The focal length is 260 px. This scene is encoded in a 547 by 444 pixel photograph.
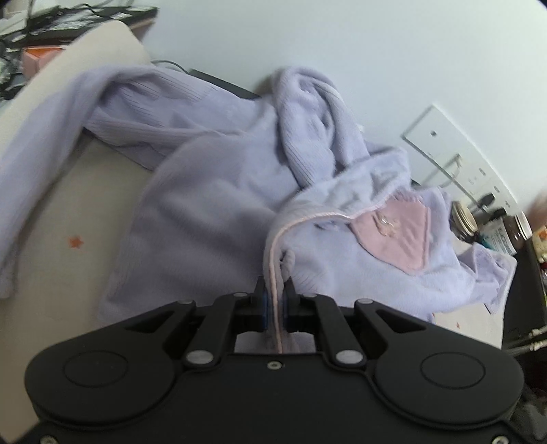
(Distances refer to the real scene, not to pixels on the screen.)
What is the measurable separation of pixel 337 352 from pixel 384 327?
0.022 metres

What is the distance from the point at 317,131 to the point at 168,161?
173mm

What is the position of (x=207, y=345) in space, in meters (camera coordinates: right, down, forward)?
(-0.019, 0.034, 0.064)

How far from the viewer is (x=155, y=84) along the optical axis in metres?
0.215

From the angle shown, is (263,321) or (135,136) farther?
(135,136)

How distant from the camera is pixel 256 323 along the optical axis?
9.4 centimetres

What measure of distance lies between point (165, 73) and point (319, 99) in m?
0.187

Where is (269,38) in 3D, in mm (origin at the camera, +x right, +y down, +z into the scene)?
(-6, -283, 313)

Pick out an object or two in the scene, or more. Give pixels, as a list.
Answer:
- lilac ribbed garment (211, 202)
- box (38, 57)
- cream table cover (51, 273)

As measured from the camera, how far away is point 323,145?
281mm

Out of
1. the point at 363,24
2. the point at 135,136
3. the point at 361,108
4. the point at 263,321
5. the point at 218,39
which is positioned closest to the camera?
the point at 263,321

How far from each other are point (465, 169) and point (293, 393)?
55.6 centimetres

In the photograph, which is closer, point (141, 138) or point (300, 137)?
point (141, 138)

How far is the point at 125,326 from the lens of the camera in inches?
2.71

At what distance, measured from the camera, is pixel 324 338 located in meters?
0.069

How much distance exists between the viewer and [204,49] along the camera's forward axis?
0.334 metres

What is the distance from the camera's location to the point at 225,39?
319mm

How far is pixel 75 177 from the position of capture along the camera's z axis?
17.9 cm
